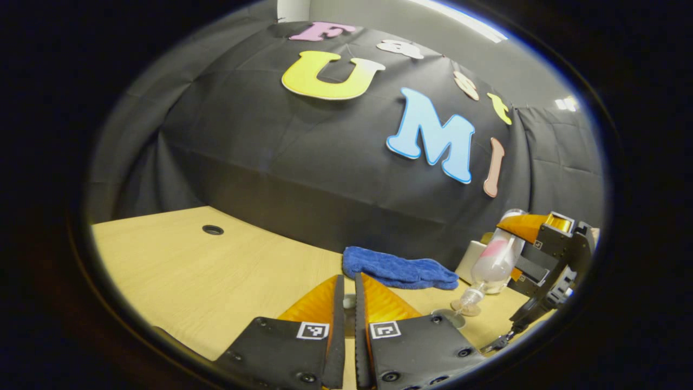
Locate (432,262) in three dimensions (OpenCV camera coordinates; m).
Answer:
(0.304, 0.252, 0.519)

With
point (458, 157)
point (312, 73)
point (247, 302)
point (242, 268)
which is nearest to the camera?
point (247, 302)

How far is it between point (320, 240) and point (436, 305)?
0.39 metres

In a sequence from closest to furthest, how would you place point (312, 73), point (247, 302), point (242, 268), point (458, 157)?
point (247, 302) → point (242, 268) → point (312, 73) → point (458, 157)

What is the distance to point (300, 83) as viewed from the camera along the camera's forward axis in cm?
42.9

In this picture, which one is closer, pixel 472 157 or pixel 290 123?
pixel 290 123

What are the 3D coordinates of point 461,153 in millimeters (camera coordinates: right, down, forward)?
(447, -206, 546)

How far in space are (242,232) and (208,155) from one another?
0.32 m

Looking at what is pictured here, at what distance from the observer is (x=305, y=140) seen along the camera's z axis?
0.48 meters

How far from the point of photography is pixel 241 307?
0.15 meters

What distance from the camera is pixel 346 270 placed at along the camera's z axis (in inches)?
14.59

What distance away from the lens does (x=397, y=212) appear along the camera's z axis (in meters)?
0.53

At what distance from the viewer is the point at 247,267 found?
259 mm

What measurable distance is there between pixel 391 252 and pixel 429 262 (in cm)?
14.9

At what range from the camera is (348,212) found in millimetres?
510

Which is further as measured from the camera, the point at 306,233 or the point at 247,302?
the point at 306,233

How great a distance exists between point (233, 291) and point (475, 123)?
1006 mm

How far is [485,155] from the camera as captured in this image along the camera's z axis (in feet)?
1.85

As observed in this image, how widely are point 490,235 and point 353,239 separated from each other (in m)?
0.50

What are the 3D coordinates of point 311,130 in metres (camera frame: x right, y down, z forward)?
(-0.105, -0.237, 0.477)

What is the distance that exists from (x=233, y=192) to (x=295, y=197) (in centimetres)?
21.4

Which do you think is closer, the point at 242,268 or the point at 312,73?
the point at 242,268

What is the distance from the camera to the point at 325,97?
0.45m
